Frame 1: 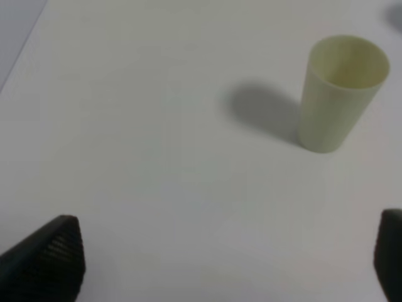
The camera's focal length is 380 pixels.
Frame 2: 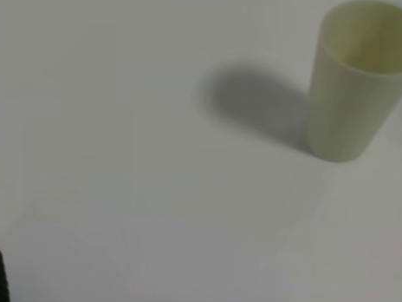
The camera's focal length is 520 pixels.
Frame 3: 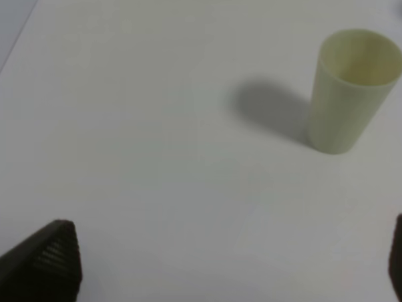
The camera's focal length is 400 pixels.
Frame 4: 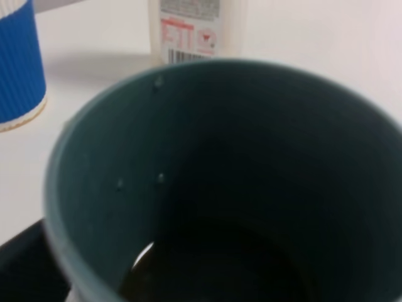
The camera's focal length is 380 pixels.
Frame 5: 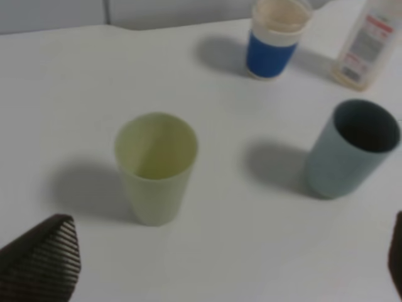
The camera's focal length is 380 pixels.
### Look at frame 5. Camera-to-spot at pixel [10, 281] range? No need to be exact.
88 mm

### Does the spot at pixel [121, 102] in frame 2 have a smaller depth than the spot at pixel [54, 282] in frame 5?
Nope

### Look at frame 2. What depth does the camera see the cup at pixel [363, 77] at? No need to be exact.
305 mm

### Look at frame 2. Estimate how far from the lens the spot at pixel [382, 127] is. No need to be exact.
413 mm

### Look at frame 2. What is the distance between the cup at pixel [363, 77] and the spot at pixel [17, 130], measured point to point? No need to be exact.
252 mm

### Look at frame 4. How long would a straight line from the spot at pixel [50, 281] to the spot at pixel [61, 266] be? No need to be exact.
5 mm

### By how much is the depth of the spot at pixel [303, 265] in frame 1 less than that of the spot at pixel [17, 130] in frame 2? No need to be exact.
76 mm

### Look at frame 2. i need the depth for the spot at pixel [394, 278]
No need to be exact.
343 mm

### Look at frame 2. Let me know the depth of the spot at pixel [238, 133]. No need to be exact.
405 mm

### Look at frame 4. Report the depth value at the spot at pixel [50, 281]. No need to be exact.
84 mm

